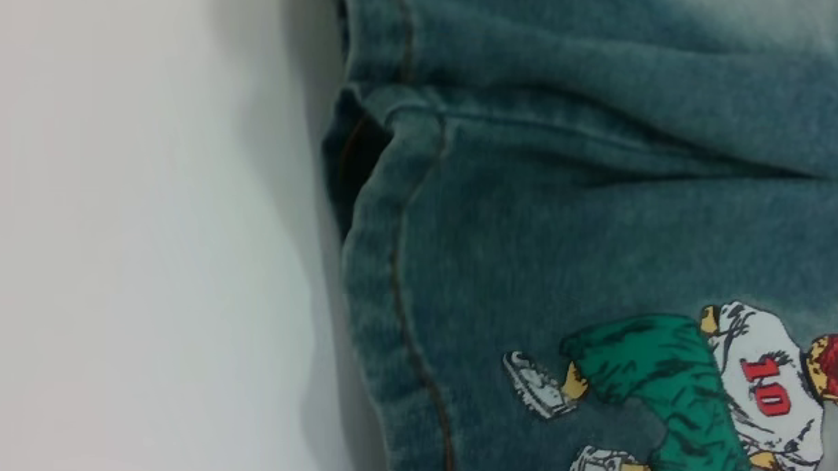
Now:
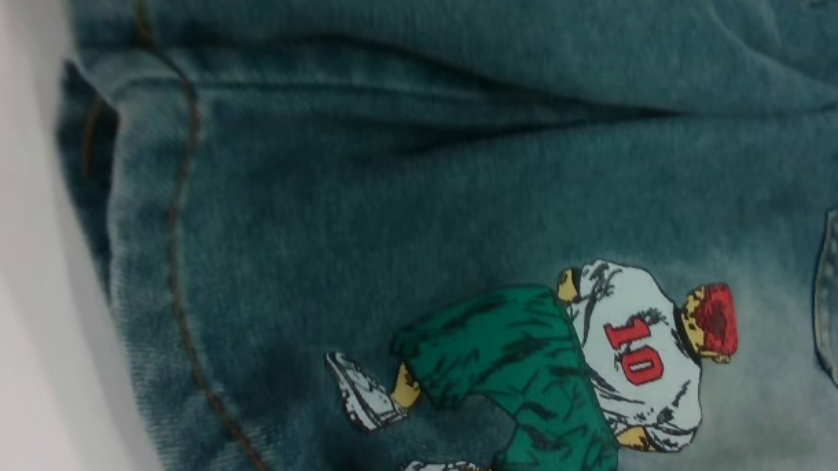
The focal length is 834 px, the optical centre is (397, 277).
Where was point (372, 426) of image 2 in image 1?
[548, 415]
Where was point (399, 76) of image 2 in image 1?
[588, 122]
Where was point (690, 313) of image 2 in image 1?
[814, 359]
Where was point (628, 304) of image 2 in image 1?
[761, 343]
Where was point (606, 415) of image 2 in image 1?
[741, 437]
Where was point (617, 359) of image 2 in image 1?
[751, 390]
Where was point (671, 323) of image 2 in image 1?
[797, 366]
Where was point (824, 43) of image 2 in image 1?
out of view
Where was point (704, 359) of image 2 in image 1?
[826, 401]
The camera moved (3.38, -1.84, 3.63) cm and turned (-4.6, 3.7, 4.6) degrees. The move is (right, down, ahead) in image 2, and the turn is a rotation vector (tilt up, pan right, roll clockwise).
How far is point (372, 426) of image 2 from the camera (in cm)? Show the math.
Match in image 1: (548, 415)
Lens distortion: small
Without the rotation = (548, 415) rotated by (4.6, -3.7, -4.6) degrees = (500, 336)
Parallax in x = 500 − 372 = 128 px
Pixels from centre = 500 − 397 = 103 px
Depth = (focal length × move right − pixels from centre × move ahead) ÷ parallax = (834 × 3.38 − 103 × 3.63) ÷ 128 = (2818.92 − 373.89) ÷ 128 = 2445.03 ÷ 128 = 19.1 cm
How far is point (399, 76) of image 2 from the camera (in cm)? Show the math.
Match in image 1: (588, 122)
Lens distortion: small
Without the rotation = (588, 122) rotated by (4.6, -3.7, -4.6) degrees = (519, 41)
Parallax in x = 519 − 399 = 120 px
Pixels from centre = 519 − 397 = 122 px
Depth = (focal length × move right − pixels from centre × move ahead) ÷ parallax = (834 × 3.38 − 122 × 3.63) ÷ 120 = (2818.92 − 442.86) ÷ 120 = 2376.06 ÷ 120 = 19.8 cm
